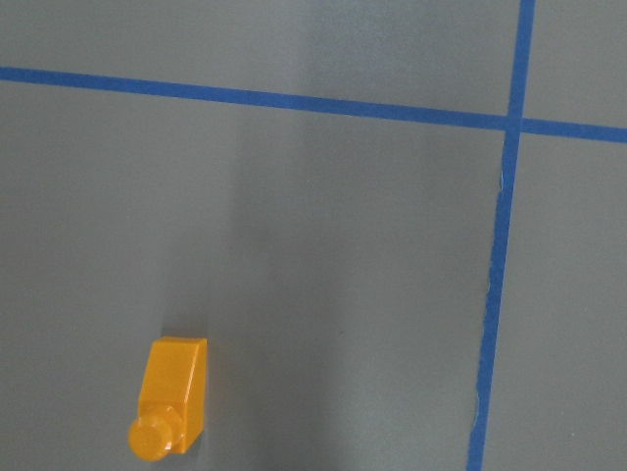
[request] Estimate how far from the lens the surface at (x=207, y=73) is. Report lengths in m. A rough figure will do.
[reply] Roughly 0.32 m from the viewpoint.
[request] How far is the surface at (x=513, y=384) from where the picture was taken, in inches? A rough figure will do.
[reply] 12 in or so.
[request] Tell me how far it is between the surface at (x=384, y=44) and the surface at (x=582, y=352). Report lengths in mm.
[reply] approx 247 mm
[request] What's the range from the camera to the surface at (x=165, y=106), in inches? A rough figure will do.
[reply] About 13 in from the camera.
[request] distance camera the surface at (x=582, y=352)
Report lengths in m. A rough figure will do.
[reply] 0.30 m or so.
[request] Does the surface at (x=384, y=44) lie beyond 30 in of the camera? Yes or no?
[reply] No
